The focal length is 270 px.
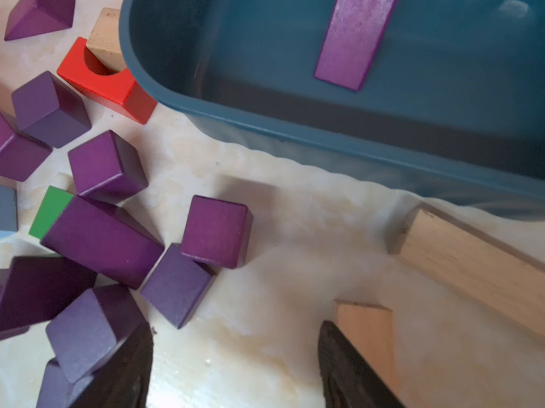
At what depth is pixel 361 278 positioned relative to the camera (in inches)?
6.12

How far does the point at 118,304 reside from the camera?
140mm

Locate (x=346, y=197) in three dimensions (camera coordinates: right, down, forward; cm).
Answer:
(4.1, -0.4, 16.3)

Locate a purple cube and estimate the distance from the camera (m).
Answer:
[94,328], 0.126 m

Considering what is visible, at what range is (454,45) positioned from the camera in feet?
0.571

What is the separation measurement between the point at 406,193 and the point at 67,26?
271 mm

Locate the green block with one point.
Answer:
(52, 210)

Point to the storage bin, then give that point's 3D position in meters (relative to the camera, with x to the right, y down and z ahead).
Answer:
(178, 11), at (-0.056, -0.106, 0.148)

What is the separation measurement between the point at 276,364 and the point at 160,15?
18.3cm

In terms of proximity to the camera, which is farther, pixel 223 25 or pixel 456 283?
pixel 223 25

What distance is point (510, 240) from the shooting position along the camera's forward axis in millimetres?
157

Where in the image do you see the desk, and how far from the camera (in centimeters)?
[284, 243], 16.0 centimeters

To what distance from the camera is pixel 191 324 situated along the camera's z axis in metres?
0.153

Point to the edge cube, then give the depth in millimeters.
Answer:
(216, 231), 133 millimeters

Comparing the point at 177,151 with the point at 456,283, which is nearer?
the point at 456,283

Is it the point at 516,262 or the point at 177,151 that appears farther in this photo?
the point at 177,151

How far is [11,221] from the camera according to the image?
0.525 feet

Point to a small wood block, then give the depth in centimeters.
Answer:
[364,328], 13.8 centimeters

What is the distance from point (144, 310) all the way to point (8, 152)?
127mm

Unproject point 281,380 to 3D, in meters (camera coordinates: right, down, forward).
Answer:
(0.003, 0.083, 0.148)

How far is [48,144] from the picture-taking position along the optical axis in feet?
0.537

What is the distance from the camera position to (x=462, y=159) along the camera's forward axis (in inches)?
6.39

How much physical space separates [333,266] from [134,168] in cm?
12.7
